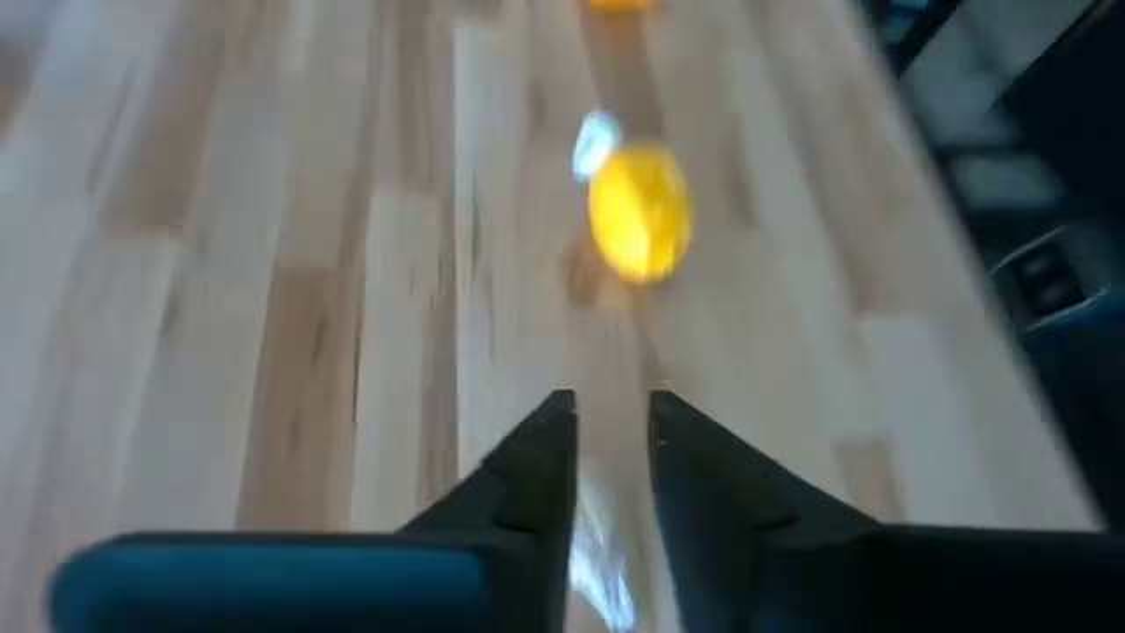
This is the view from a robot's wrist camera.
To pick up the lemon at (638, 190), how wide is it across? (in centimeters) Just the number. 5.0
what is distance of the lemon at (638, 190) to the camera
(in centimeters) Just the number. 27.4
